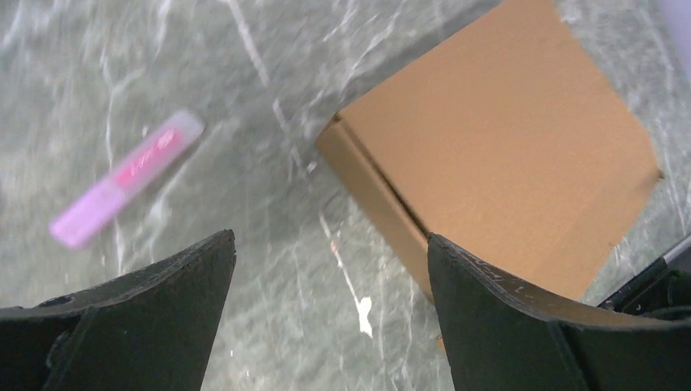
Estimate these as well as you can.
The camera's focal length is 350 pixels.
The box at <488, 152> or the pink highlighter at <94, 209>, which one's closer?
The pink highlighter.
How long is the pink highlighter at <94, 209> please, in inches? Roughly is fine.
5in.
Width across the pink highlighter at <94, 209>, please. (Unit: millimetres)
22mm.
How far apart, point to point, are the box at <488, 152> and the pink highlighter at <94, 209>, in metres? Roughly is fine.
0.28m.
